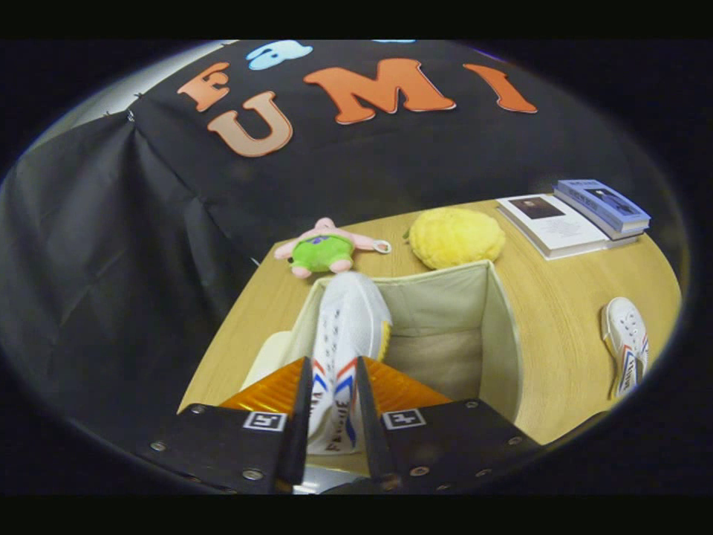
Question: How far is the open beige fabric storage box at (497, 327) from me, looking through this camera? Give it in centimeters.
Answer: 19.9 cm.

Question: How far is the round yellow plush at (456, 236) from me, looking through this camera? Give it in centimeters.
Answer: 37.2 cm.

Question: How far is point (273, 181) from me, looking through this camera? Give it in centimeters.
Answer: 79.7 cm.

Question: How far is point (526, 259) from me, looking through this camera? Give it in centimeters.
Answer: 39.2 cm.

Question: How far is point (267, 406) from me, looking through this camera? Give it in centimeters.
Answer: 7.8 cm.

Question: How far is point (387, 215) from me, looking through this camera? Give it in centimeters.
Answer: 83.0 cm.

